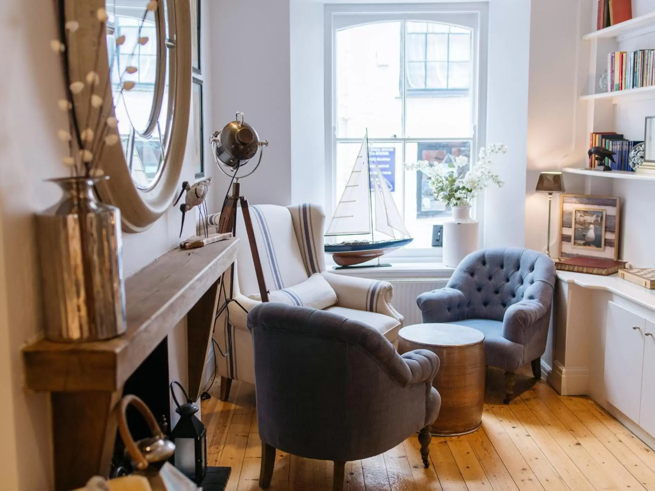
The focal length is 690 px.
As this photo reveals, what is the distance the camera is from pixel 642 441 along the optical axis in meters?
3.45

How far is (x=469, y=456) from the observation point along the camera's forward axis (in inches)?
130

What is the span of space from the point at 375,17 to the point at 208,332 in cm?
342

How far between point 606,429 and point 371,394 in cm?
164

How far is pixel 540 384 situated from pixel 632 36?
2152 millimetres

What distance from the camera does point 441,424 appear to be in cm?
351

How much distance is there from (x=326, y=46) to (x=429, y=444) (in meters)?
3.02

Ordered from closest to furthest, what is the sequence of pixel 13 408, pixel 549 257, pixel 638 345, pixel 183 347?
pixel 13 408 < pixel 183 347 < pixel 638 345 < pixel 549 257

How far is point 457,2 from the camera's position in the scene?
16.6 ft

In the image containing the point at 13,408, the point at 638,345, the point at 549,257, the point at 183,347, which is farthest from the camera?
the point at 549,257

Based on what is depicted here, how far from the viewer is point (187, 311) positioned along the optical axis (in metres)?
1.69

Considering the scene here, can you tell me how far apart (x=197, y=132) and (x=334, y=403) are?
2036mm

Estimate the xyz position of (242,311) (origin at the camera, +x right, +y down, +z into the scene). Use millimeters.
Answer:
(-461, 359, 3732)

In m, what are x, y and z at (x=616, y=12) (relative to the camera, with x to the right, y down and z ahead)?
(1.70, -1.37, 4.06)

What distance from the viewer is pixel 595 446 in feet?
11.1

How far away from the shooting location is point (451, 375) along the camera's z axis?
3419mm

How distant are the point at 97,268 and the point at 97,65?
0.43 metres

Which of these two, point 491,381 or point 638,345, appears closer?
point 638,345

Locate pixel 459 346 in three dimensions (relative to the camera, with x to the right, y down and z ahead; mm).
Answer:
(656, 499, 3414)

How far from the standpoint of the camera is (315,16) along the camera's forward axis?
4921 mm

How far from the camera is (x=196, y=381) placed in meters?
2.51

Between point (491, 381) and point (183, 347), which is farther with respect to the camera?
point (491, 381)
